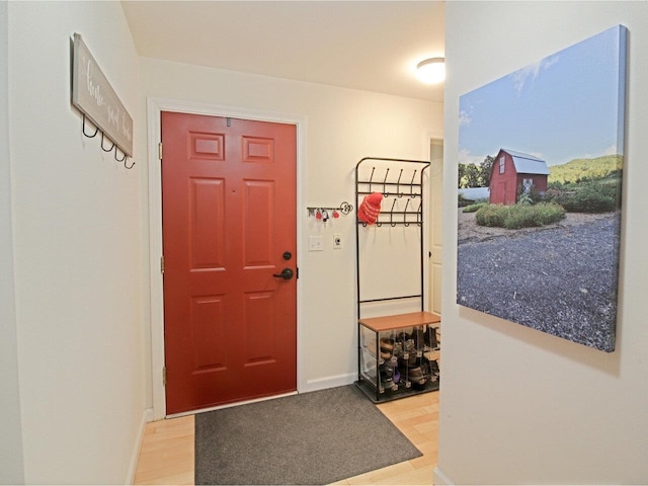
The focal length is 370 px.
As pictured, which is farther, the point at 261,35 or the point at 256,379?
the point at 256,379

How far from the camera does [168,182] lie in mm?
2402

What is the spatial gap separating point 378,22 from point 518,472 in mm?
2116

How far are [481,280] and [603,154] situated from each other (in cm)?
61

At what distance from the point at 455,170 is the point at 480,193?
22 cm

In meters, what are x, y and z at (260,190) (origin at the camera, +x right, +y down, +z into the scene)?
(-0.45, -0.37, 2.62)

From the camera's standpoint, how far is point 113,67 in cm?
161

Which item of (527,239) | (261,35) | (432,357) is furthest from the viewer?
(432,357)

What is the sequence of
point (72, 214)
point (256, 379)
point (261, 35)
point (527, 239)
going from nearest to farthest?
point (72, 214) < point (527, 239) < point (261, 35) < point (256, 379)

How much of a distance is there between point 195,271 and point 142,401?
0.86m

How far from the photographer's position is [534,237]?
1.23 m

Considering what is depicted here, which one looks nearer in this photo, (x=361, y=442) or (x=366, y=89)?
(x=361, y=442)

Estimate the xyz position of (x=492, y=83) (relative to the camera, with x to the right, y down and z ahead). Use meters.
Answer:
(0.63, -0.60, 1.38)

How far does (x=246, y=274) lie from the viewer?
8.57ft

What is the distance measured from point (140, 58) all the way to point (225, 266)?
1426mm

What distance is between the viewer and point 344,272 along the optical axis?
2896mm

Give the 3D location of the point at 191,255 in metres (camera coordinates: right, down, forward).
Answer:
(-0.89, 0.09, 2.48)

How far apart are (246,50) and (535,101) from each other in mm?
1676

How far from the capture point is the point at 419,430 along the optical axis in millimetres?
2301

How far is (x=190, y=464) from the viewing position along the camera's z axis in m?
1.98

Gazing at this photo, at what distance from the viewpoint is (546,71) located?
117 cm

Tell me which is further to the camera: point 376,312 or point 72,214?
point 376,312

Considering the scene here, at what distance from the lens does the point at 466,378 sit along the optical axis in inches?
63.7
